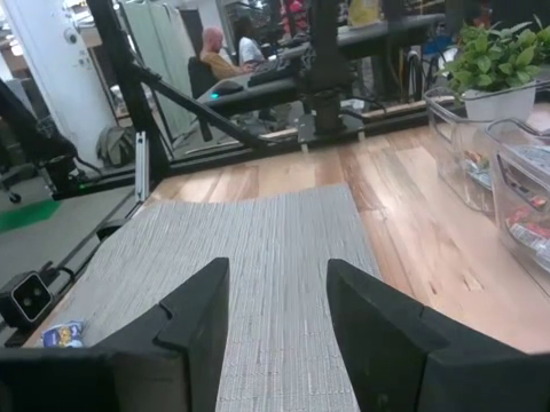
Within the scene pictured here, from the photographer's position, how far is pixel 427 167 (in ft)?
1.79

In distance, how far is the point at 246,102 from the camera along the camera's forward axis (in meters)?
1.16

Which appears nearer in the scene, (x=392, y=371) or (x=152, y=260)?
(x=392, y=371)

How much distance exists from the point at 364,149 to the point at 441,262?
1.138 feet

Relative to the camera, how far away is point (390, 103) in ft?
2.68

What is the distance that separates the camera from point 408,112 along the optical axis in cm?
74.6

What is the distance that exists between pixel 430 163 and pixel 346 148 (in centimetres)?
16.9

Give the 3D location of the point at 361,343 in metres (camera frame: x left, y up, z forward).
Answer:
(-0.019, -0.031, 0.084)

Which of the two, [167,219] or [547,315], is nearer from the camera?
[547,315]

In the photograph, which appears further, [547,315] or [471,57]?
[471,57]

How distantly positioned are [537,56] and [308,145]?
0.36 m

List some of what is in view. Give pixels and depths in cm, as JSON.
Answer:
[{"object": "table", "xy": [406, 204], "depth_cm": 46.6}]

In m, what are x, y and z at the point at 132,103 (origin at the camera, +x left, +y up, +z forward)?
(0.275, 0.197, 0.695)

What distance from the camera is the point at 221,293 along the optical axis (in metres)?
0.09

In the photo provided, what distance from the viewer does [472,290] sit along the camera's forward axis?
0.32m

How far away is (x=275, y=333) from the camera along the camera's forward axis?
1.025ft

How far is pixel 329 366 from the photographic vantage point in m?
0.27

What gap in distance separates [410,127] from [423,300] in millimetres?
474
